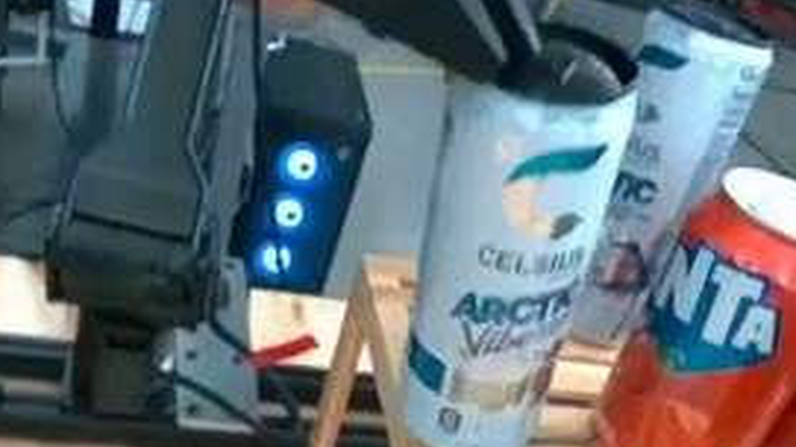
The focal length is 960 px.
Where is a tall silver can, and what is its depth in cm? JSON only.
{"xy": [536, 136], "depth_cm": 29.3}
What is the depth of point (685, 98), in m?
0.39
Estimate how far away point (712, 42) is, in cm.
38.3
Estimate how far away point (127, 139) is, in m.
0.49
